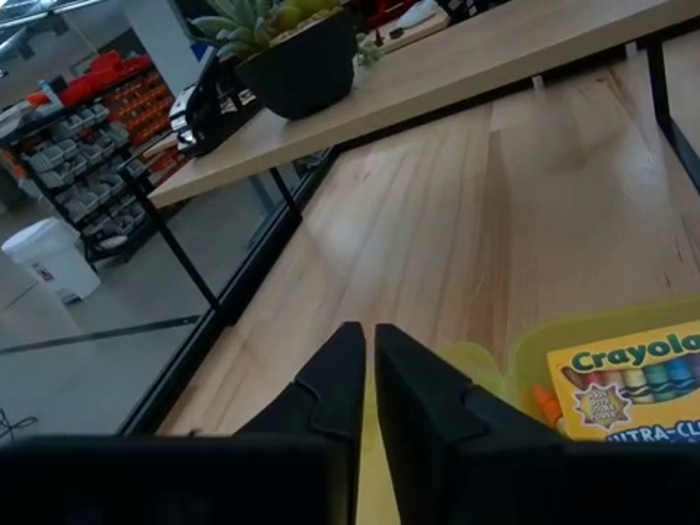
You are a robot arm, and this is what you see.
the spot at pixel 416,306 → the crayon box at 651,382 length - 18 centimeters
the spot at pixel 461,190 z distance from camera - 49 centimeters
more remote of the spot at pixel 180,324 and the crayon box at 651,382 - the spot at pixel 180,324
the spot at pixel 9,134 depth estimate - 289 centimeters
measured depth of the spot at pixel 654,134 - 42 centimeters
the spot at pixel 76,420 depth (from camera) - 197 centimeters
